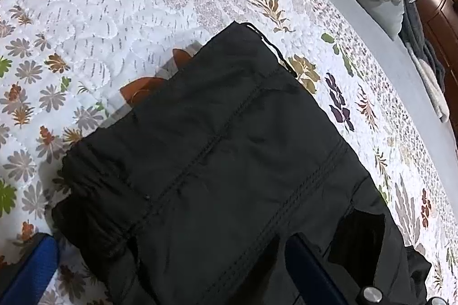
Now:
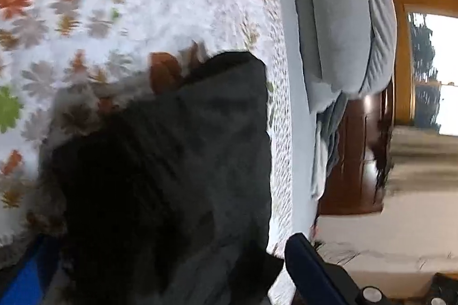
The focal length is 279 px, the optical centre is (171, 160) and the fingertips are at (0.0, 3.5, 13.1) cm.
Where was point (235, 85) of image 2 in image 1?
[210, 64]
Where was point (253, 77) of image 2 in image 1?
[233, 44]
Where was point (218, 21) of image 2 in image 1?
[205, 14]
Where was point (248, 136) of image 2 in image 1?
[260, 105]
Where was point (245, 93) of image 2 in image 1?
[230, 65]
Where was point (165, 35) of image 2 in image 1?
[132, 65]
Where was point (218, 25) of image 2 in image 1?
[208, 17]
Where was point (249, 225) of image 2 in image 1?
[327, 193]
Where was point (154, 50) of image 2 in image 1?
[123, 84]
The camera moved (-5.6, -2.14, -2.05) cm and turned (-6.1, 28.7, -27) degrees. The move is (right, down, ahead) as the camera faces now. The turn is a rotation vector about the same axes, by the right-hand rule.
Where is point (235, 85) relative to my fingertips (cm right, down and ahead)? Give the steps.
Match in image 1: (210, 64)
Lens distortion: small
Corrected for the turn = (210, 64) rotated by (6.1, -28.7, 27) degrees = (121, 25)
Parallax in x = 121 - 235 = -114 px
Pixels from centre = 121 - 171 = -50 px
Depth = (focal length * move right - pixels from centre * move ahead) / parallax = (279 * (-5.6) - (-50) * (-2.05)) / (-114) = (-1562.4 - 102.5) / (-114) = -1664.9 / (-114) = 14.6 cm
Right of the camera ≈ 3.5 cm
Down from the camera ≈ -4.1 cm
Offset = (right, down, depth) - fingertips = (3.5, -4.1, 14.6) - (0.0, 3.5, 13.1) = (3.5, -7.6, 1.5) cm
Is that point where the fingertips would close? no
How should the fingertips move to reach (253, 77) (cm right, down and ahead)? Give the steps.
Match in image 1: (233, 44)
Lens distortion: large, but it mostly cancels out here
Corrected for the turn = (233, 44) rotated by (6.1, -28.7, 27) degrees = (150, 22)
Parallax in x = 150 - 253 = -103 px
Pixels from centre = 150 - 171 = -21 px
Depth = (focal length * move right - pixels from centre * move ahead) / parallax = (279 * (-5.6) - (-21) * (-2.05)) / (-103) = (-1562.4 - 43.05) / (-103) = -1605.45 / (-103) = 15.6 cm
Right of the camera ≈ 4.9 cm
Down from the camera ≈ -4.9 cm
Offset = (right, down, depth) - fingertips = (4.9, -4.9, 15.6) - (0.0, 3.5, 13.1) = (4.9, -8.4, 2.5) cm
Is that point where the fingertips would close? no
